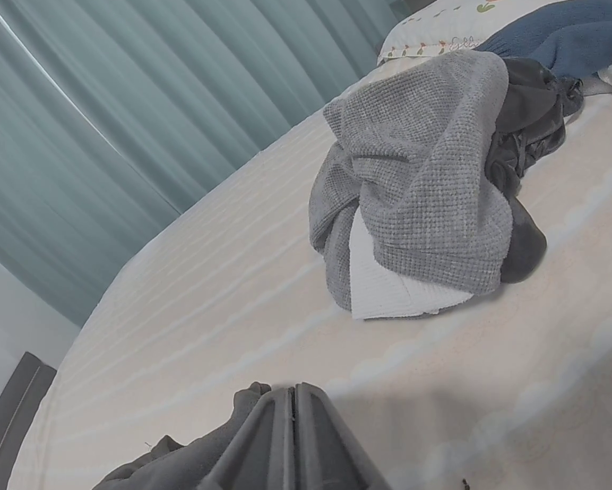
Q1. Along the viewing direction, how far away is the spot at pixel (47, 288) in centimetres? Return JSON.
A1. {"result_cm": 158.8}

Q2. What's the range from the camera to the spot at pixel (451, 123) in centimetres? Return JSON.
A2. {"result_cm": 15.6}

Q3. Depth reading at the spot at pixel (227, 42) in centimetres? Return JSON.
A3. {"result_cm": 103.3}

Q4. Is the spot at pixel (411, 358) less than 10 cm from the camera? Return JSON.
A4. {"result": false}

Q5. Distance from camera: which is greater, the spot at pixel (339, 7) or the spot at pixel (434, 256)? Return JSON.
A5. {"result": "spot at pixel (339, 7)"}

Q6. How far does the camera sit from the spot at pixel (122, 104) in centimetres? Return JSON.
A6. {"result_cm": 108.3}

